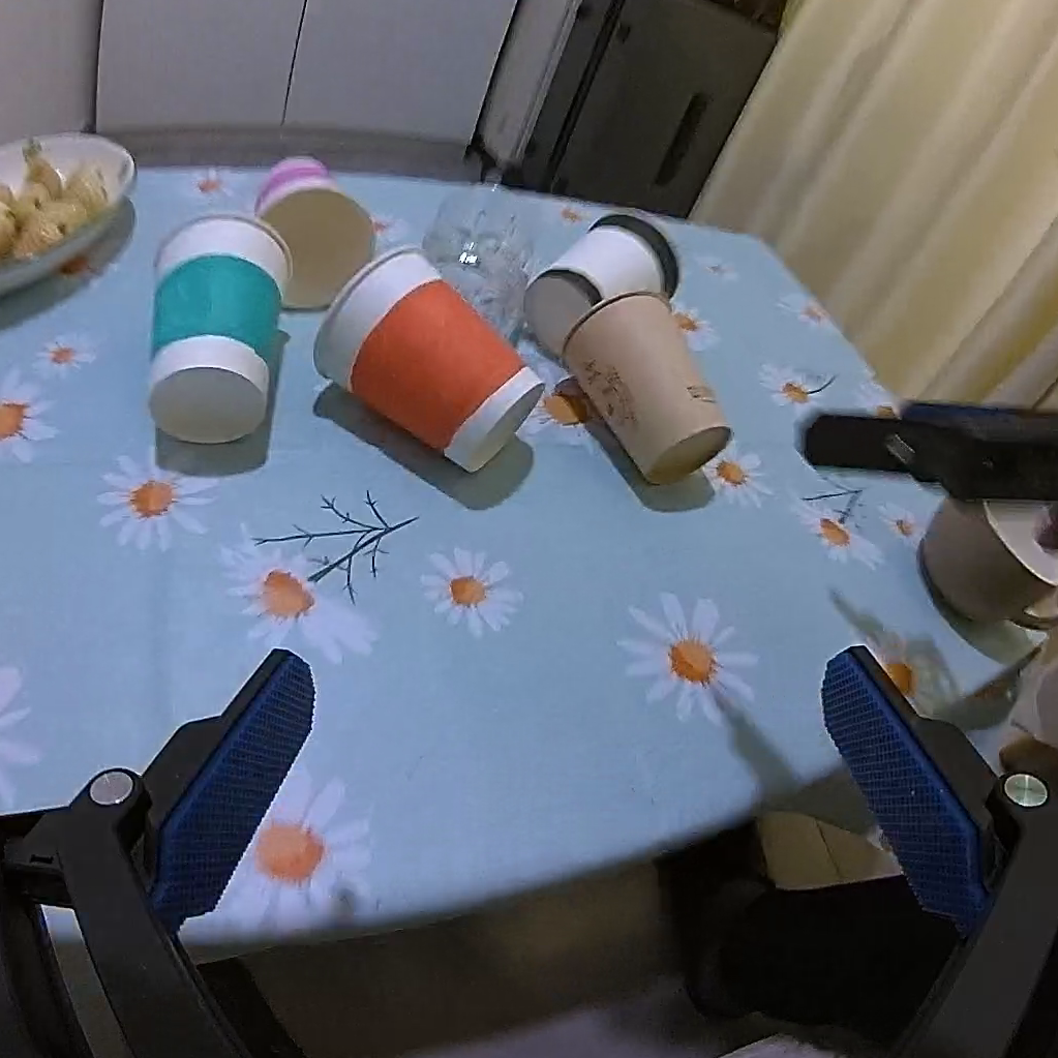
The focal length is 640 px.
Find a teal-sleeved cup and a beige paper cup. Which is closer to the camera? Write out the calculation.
Teal-sleeved cup: at (220, 270), depth ≈ 24.1 cm
Beige paper cup: at (629, 354), depth ≈ 32.1 cm
Comparison: 24.1 < 32.1
Answer: teal-sleeved cup
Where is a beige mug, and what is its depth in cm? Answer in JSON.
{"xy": [985, 564], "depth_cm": 32.2}
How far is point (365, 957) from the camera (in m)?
0.44
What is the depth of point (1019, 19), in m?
0.65
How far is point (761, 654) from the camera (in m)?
0.29
